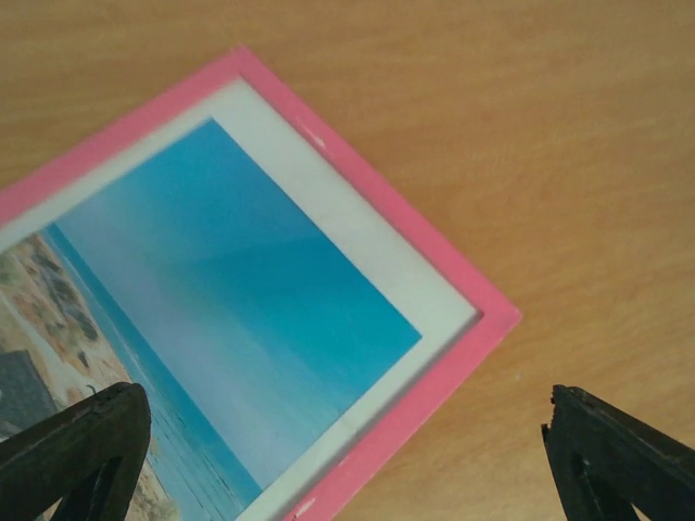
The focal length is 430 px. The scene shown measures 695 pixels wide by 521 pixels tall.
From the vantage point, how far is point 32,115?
36.5 cm

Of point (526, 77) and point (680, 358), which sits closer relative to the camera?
point (680, 358)

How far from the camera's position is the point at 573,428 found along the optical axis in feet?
0.271

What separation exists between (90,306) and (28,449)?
283mm

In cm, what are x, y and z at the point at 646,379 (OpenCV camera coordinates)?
(22.9, 9.2, 31.8)

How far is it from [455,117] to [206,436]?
0.333m

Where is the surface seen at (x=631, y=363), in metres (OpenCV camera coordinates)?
(0.219, 0.081, 0.321)

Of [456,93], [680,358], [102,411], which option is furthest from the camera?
[456,93]

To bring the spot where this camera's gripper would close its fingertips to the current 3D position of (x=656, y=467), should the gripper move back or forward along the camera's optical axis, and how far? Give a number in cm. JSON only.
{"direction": "back", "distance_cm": 3.4}

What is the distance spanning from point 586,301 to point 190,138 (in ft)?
1.155

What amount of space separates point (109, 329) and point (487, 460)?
0.284 meters

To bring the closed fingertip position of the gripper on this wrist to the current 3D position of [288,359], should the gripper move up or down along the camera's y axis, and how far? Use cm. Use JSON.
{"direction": "down", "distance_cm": 4.0}

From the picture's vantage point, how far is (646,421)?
0.308 m

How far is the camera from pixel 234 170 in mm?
352

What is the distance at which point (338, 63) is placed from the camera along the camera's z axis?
0.403 metres

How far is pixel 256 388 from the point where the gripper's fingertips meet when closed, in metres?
0.220

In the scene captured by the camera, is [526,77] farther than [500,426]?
Yes

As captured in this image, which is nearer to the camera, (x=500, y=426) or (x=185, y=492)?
(x=185, y=492)

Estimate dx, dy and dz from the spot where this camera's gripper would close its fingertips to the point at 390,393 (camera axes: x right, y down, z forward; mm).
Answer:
(32, 63, 207)

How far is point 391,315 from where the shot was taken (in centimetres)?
31.9

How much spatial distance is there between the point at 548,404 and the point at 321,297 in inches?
7.21

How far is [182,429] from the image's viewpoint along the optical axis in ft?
0.940

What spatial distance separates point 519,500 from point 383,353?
5.26 inches

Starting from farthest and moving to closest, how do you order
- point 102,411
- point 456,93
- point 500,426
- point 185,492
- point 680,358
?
1. point 456,93
2. point 680,358
3. point 500,426
4. point 185,492
5. point 102,411

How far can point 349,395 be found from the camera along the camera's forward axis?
0.980 ft

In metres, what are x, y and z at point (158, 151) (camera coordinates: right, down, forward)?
(-0.156, -0.089, 0.355)

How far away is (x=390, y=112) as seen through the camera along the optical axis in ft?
1.270
